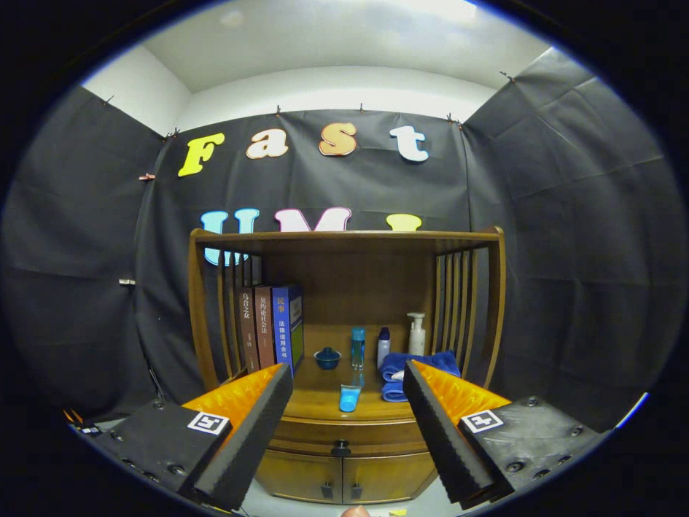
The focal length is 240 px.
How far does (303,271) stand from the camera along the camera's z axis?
721mm

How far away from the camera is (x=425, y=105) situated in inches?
51.87

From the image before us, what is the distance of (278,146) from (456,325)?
1.331 meters

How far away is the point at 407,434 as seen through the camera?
31.8 centimetres

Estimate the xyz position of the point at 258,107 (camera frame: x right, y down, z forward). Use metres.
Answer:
(-0.647, -1.317, 1.365)

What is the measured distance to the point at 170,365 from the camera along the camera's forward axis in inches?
39.04

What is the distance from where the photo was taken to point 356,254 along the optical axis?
2.344 ft

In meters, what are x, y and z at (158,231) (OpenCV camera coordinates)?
(-1.069, -0.195, 1.062)

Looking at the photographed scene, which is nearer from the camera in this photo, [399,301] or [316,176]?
[399,301]

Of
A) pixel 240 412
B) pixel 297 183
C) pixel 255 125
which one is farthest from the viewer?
pixel 255 125

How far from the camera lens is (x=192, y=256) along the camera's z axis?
37.7 cm

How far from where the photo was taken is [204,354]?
357 mm

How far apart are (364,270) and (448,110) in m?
1.588

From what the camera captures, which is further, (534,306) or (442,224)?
(442,224)

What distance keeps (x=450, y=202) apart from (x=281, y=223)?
0.817m

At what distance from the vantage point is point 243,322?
532 millimetres

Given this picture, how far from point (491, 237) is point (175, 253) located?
1339 millimetres

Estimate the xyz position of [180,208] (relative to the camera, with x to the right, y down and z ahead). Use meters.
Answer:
(-0.927, -0.335, 1.097)

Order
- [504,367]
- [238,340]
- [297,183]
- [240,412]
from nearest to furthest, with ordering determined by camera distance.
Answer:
1. [240,412]
2. [238,340]
3. [504,367]
4. [297,183]

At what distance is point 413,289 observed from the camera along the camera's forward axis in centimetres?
69.0

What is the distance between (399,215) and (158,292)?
4.432ft

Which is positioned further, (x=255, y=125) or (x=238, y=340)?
(x=255, y=125)

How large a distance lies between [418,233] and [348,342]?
47.9 centimetres
